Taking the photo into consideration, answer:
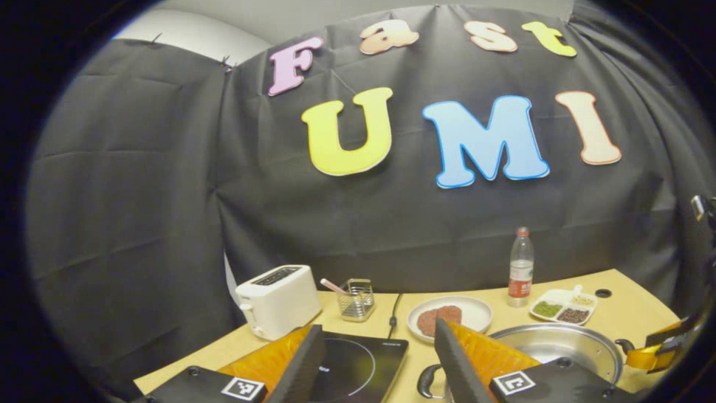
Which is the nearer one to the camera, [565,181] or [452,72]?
[565,181]

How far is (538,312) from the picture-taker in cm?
37.6

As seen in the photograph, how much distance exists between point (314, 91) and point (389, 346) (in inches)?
38.66

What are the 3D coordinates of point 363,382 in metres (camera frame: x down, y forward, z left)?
(0.328, 0.274, -0.003)

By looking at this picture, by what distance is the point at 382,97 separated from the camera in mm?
748

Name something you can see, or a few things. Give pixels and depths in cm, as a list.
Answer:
- flat black induction cooktop (345, 389): 26.1 cm

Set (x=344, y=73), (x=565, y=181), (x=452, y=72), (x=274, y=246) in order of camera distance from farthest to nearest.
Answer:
(x=274, y=246) > (x=344, y=73) > (x=452, y=72) > (x=565, y=181)

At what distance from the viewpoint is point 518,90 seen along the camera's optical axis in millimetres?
581

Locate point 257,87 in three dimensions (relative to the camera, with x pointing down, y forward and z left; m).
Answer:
(-0.657, 0.981, 0.502)

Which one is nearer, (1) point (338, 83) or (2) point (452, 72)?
(2) point (452, 72)

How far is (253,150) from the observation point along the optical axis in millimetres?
955

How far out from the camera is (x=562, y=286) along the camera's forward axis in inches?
17.97

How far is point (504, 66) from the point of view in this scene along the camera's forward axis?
58.6 cm

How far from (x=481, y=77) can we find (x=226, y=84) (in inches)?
52.24

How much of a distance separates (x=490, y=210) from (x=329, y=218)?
21.15 inches

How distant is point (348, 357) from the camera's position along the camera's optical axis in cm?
35.1

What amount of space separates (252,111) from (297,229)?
2.244 feet

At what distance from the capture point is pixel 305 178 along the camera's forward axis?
2.798 feet
